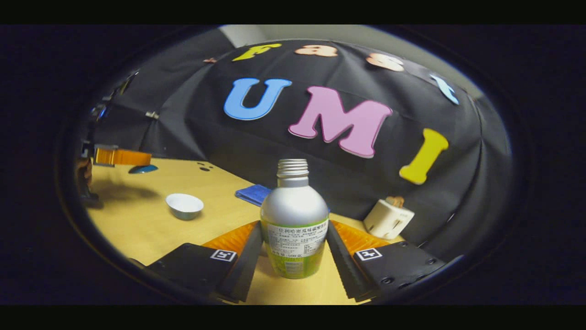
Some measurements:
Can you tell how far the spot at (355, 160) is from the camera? Looks like 19.7 in.
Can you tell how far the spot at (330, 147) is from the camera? Looks like 19.7 in.
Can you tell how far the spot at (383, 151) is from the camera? Looks like 18.7 in.
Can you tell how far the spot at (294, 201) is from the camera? Looks like 4.4 in.
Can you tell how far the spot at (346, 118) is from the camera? Looks like 17.7 in.
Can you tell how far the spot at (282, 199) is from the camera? Looks like 4.5 in.
